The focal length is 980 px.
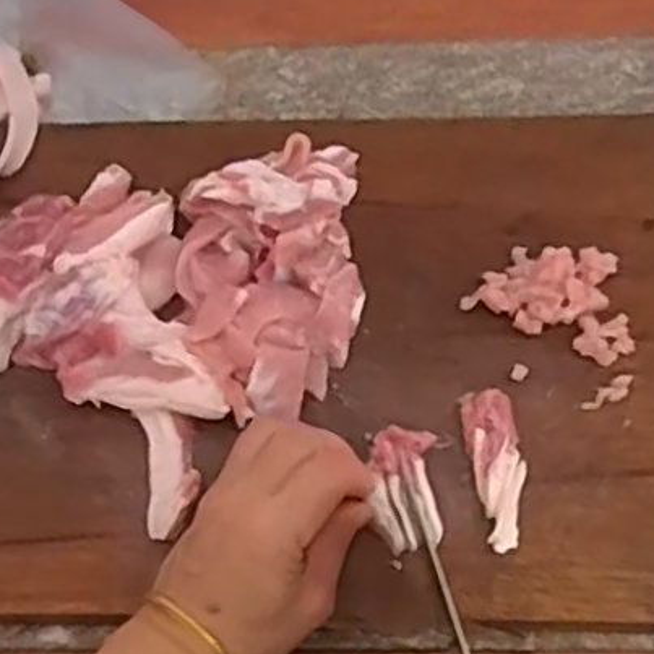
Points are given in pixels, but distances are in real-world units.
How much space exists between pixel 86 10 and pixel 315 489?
1.342ft

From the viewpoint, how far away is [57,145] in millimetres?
628

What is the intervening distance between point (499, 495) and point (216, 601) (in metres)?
0.15

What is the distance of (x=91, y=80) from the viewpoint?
0.67m

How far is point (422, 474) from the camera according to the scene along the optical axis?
495 mm

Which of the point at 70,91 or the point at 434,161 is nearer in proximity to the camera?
the point at 434,161

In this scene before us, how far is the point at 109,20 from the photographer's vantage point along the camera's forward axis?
68.1 centimetres

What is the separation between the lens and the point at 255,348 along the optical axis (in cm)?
51.7

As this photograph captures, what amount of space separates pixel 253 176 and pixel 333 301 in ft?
0.26

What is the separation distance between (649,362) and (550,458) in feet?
0.25

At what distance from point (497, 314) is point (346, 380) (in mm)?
90

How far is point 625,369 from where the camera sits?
1.711 feet

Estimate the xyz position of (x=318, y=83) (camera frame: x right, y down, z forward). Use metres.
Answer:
(-0.005, -0.158, 0.667)

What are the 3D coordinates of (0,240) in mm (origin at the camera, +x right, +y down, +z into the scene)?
(-180, -47, 553)

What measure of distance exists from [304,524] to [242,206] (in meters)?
0.20

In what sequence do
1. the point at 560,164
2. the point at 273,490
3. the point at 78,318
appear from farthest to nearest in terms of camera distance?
1. the point at 560,164
2. the point at 78,318
3. the point at 273,490

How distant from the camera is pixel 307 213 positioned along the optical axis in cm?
54.6

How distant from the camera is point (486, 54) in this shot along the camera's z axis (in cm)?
66.6

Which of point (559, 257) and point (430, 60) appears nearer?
point (559, 257)

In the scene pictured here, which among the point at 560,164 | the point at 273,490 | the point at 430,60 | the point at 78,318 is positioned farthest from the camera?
the point at 430,60

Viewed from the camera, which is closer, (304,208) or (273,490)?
(273,490)

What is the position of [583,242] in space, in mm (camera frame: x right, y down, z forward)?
(142, -46, 554)

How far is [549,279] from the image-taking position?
533 mm
